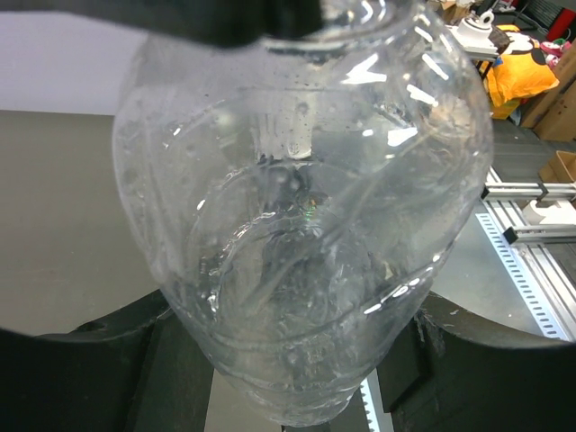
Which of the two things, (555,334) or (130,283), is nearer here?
(130,283)

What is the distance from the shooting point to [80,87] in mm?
743

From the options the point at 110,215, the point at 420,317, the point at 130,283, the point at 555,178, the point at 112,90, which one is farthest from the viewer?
the point at 555,178

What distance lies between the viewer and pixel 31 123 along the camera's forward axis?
713 mm

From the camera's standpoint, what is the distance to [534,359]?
0.047m

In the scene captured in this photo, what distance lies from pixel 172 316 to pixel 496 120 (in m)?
3.024

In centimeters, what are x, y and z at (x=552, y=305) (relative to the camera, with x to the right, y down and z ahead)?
(48.0, 16.5, 64.3)

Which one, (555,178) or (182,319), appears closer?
(182,319)

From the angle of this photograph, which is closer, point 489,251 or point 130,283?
point 130,283

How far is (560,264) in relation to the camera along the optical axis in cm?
71.4

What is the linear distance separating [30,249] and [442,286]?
27.05 inches

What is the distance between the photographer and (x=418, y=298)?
0.320 feet

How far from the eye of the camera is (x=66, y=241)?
1.838 feet

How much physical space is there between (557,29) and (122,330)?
4026mm

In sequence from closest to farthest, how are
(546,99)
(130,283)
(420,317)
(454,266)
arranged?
(420,317) < (130,283) < (454,266) < (546,99)

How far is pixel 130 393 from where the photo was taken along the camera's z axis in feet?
0.220

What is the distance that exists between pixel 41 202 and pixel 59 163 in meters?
0.098

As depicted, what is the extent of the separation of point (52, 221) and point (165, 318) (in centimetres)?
61.9

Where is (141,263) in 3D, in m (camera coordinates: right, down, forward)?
(-0.242, 0.075, 0.561)

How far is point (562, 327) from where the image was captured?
2.027 ft

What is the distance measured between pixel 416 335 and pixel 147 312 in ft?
0.216

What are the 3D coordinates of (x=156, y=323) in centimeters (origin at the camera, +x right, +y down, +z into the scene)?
(-3.1, 2.4, 7.9)

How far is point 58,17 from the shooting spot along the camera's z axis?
0.641 metres
